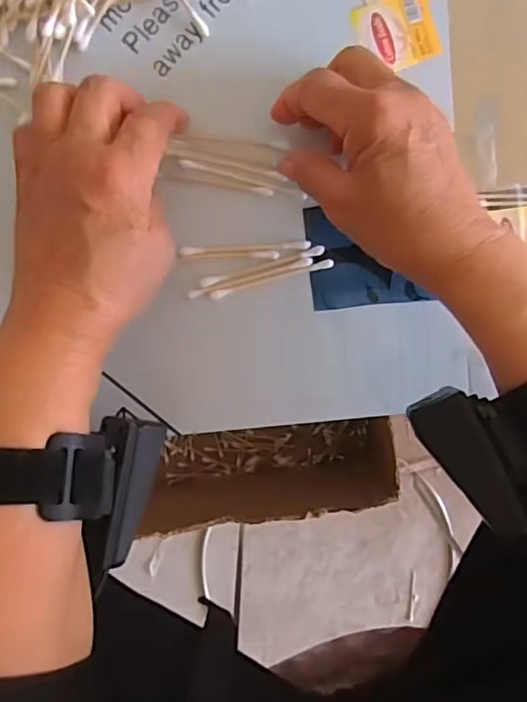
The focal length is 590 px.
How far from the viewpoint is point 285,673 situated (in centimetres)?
41.1

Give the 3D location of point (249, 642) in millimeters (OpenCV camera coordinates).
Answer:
(-17, 394, 838)

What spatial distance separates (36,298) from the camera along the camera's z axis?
0.880ft

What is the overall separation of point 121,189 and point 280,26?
0.14 m

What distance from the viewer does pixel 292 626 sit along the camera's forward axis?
0.84 meters

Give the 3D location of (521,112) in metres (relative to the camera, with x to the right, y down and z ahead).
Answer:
(0.149, -0.139, 0.326)

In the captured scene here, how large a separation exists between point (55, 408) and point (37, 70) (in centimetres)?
18.8

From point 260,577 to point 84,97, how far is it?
2.353ft

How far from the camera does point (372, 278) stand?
340 mm

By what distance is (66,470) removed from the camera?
0.833 ft

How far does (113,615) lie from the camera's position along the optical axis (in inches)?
15.51

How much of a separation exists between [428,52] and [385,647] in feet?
1.22

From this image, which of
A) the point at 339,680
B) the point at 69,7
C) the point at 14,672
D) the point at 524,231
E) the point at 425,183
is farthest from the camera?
the point at 339,680

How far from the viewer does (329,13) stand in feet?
1.04

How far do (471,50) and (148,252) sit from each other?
0.22m

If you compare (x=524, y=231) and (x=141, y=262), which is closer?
(x=141, y=262)

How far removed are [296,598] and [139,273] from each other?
2.253ft

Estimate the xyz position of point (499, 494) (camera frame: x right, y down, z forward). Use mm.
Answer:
(107, 65, 268)

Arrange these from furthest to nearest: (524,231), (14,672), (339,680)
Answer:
(339,680), (524,231), (14,672)

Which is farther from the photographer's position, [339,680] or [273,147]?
[339,680]

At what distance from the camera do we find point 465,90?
1.063ft

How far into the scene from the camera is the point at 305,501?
2.662ft

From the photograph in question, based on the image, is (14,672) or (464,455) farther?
(464,455)
